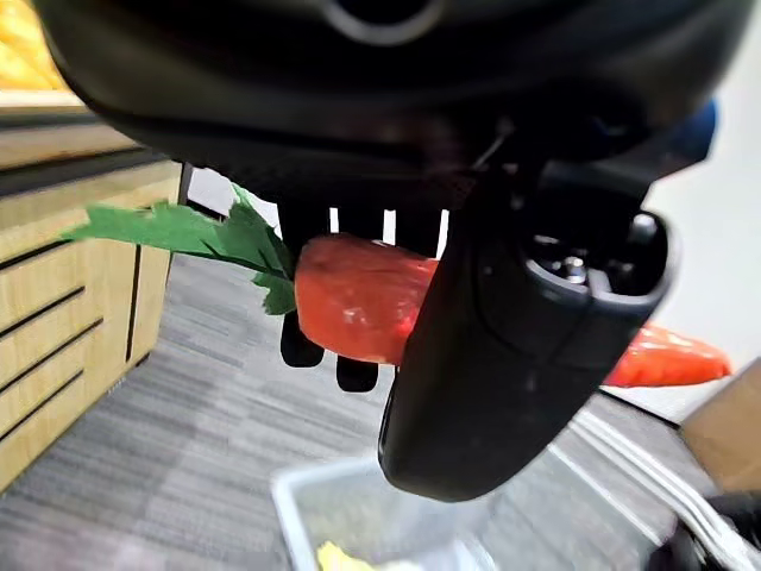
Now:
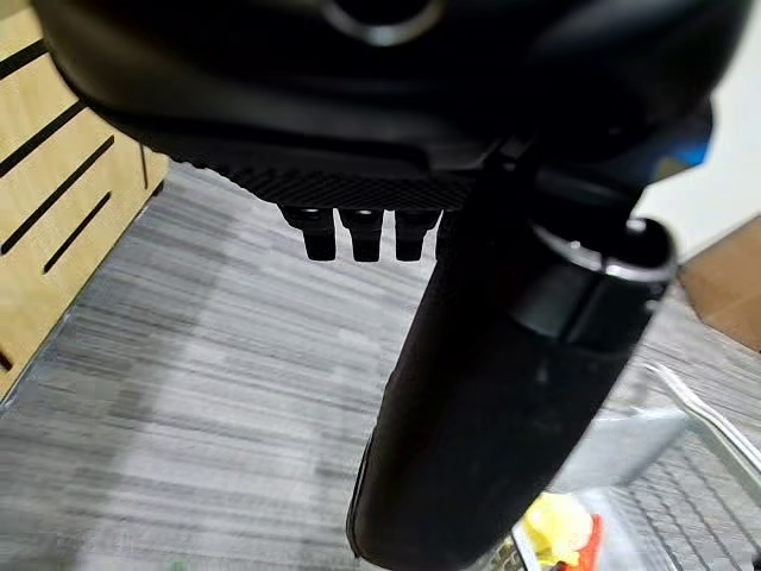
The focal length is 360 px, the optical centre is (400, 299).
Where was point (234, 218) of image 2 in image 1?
[215, 385]
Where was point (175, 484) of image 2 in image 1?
out of view
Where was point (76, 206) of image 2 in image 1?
[41, 385]
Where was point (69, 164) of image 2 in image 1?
[46, 345]
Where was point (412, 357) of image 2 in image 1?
on the gripper
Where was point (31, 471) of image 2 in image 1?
out of view
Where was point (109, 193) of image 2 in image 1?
[84, 368]
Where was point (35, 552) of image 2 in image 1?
out of view
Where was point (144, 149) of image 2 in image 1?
[134, 323]
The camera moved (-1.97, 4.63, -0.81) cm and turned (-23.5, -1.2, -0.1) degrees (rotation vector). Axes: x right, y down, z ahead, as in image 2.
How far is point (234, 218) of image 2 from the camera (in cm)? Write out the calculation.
Same point in image 1: (215, 385)
Lens distortion: small
With the camera's turn undone = (215, 385) rotated by (23.5, 1.2, 0.1) degrees = (227, 235)
Parallax in y = 235 − 218 = 17 px
Pixels from centre = 235 − 299 = -64 px
Depth = (focal length × move down − pixels from centre × move ahead) ÷ parallax = (360 × 4.63 − (-64) × (-0.81)) ÷ 17 = (1666.8 − 51.84) ÷ 17 = 1614.96 ÷ 17 = 95.0 cm
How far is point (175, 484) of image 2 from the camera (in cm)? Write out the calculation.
Same point in image 1: out of view, so can't triangulate
Depth ≈ 60.1 cm
